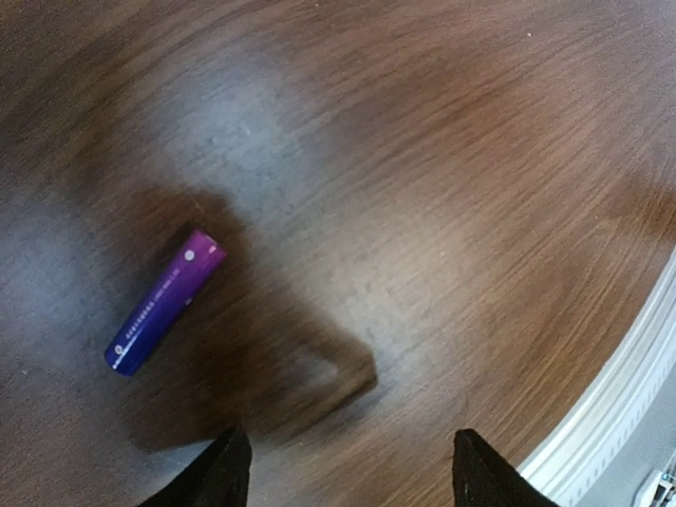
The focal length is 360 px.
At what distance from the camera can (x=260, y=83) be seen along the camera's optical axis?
0.283 ft

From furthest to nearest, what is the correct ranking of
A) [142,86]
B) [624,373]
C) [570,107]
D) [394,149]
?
[624,373]
[570,107]
[394,149]
[142,86]

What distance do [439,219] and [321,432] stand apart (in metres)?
0.08

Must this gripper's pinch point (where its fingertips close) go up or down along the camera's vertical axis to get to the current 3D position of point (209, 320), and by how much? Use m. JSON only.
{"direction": "up", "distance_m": 0.038}

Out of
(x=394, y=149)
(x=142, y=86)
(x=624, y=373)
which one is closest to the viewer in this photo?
(x=142, y=86)

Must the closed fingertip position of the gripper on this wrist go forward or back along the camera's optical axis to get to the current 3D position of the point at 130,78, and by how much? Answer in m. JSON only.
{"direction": "back", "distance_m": 0.020}

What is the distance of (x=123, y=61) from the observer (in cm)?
7.1

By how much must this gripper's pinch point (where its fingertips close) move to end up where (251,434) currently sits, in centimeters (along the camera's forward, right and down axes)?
(0.9, -3.1, 0.1)

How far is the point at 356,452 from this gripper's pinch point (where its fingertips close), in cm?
2.9

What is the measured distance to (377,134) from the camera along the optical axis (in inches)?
3.97

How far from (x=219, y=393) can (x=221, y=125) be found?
75 mm

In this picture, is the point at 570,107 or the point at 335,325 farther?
the point at 570,107

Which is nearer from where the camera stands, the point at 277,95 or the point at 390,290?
the point at 277,95

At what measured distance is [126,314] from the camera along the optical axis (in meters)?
0.08

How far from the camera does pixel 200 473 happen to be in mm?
66

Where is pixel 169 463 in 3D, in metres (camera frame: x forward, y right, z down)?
(0.093, -0.057, 0.064)

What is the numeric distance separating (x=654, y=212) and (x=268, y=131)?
25.4cm

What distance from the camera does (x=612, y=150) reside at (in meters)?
0.15

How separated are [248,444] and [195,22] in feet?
0.40

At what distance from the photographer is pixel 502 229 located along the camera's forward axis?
0.12 meters

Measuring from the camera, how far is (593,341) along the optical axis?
0.17 m

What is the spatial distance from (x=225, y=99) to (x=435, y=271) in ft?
0.27

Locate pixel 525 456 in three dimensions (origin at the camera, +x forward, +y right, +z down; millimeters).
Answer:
(162, 100, 108)

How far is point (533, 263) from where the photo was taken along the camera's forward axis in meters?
0.14

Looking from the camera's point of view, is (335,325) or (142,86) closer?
(142,86)

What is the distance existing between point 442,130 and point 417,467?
0.13 metres

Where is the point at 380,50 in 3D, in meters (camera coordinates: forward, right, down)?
(0.097, 0.010, -0.066)
